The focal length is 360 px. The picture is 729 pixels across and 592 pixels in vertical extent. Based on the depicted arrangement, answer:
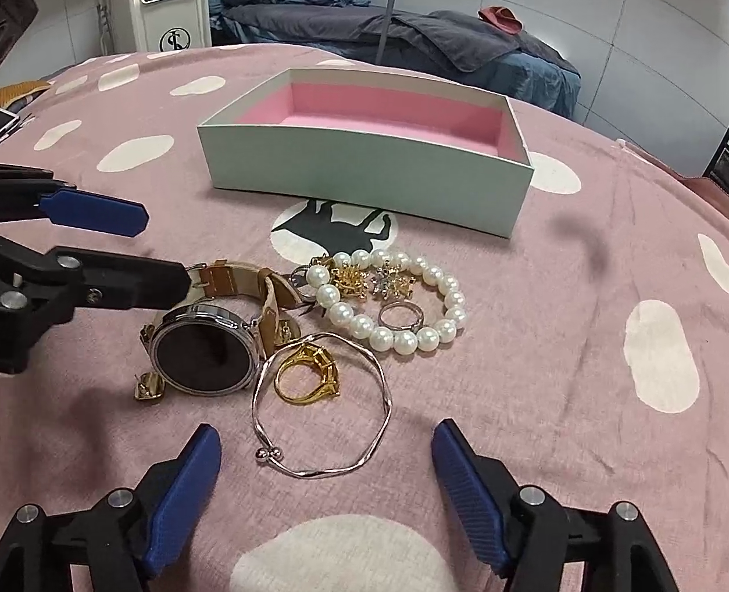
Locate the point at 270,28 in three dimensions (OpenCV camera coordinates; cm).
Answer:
(-34.3, -112.0, 112.6)

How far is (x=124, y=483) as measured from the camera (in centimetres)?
8.8

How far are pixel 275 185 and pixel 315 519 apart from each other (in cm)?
18.8

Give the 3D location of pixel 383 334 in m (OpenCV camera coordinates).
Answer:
(0.007, 0.015, 0.137)

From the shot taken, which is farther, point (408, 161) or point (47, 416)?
point (408, 161)

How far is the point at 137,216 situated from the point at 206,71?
38.8 centimetres

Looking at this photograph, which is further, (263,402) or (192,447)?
(263,402)

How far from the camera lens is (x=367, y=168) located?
191 mm

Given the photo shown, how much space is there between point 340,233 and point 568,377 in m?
0.136

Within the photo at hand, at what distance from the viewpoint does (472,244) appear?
192 mm

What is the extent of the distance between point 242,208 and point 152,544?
0.623 feet

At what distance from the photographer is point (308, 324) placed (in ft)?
0.489

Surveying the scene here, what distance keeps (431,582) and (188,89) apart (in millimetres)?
499

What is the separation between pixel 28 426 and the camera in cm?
9.1

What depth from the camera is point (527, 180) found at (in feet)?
0.551

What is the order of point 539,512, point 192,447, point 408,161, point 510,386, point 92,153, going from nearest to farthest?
point 539,512 → point 192,447 → point 510,386 → point 408,161 → point 92,153

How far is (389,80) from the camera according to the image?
27.3 cm

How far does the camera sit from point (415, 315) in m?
0.154

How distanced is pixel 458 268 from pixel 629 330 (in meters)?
0.102

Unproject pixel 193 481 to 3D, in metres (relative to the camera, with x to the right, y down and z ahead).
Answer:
(-0.047, 0.051, 0.081)

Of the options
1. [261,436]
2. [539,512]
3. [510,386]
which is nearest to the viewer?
[539,512]

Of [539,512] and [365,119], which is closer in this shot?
[539,512]

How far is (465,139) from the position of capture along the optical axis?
0.287m
